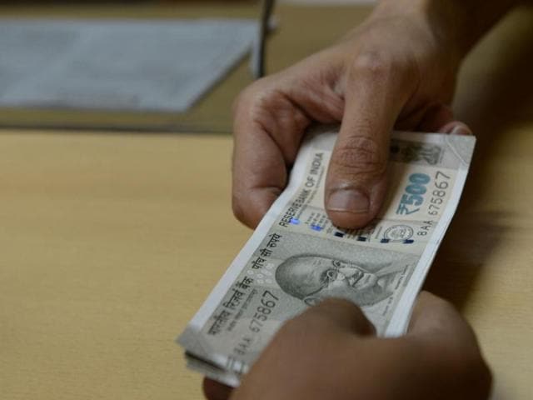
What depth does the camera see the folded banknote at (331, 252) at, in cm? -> around 47.3 centimetres
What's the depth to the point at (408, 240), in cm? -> around 47.2 centimetres
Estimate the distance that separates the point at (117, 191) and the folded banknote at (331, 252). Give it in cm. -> around 13.7 centimetres
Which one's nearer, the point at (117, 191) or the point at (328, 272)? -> the point at (328, 272)
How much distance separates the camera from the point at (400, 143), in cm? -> around 52.3 centimetres
